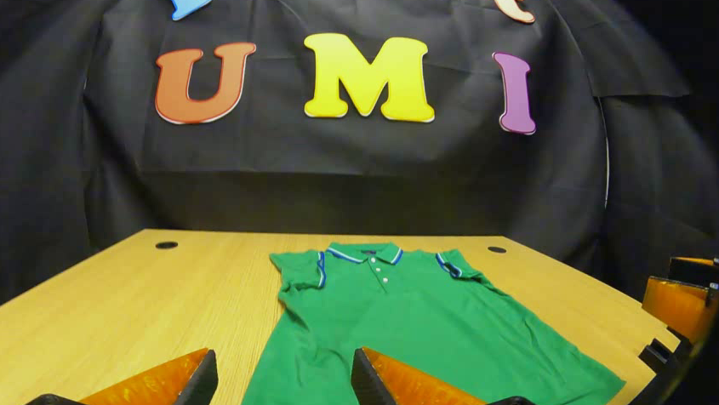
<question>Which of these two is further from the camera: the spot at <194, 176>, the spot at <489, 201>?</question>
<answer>spot at <489, 201></answer>
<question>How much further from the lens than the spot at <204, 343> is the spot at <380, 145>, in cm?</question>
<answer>50.7</answer>
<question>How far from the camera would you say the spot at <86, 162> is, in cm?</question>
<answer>53.2</answer>
